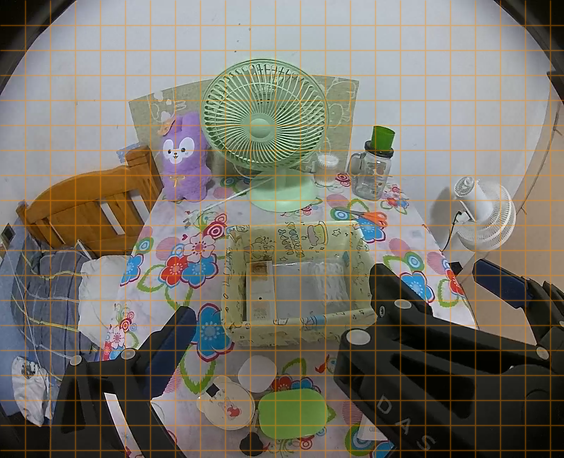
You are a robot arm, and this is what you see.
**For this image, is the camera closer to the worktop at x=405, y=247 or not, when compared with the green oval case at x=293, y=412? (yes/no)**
No

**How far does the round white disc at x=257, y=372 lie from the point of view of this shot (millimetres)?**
256 millimetres

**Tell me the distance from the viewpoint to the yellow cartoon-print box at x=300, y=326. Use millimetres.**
221 millimetres

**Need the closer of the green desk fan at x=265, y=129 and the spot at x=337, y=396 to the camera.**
The spot at x=337, y=396

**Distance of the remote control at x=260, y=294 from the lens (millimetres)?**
322 millimetres

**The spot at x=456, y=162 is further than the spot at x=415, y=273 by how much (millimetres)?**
206 millimetres

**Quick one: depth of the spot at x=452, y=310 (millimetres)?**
316 millimetres

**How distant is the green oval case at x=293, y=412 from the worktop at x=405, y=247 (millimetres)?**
387 millimetres

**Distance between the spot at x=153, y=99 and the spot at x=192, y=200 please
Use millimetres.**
306 millimetres

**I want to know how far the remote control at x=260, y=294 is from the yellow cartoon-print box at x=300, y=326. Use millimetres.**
115 millimetres

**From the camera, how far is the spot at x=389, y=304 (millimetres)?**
80 millimetres

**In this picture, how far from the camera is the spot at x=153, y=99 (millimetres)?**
379 millimetres

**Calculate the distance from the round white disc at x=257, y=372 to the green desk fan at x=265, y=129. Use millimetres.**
355 millimetres

